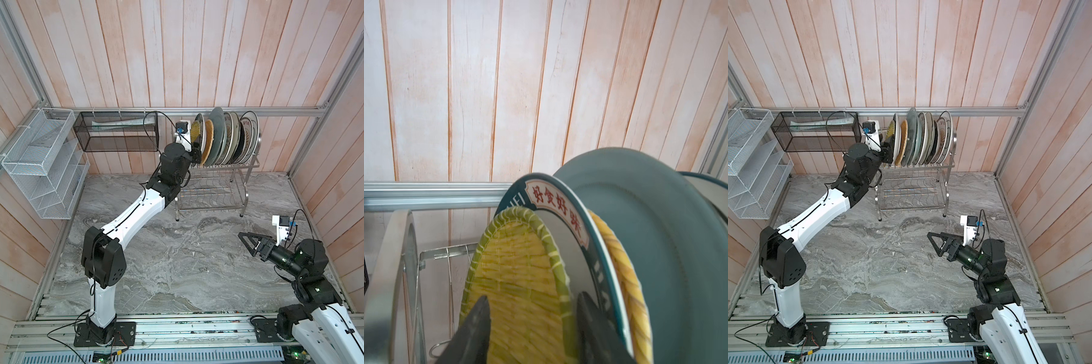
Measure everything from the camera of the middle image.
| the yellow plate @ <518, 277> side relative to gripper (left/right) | Left. |
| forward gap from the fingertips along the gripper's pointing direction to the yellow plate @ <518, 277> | 3.5 centimeters. |
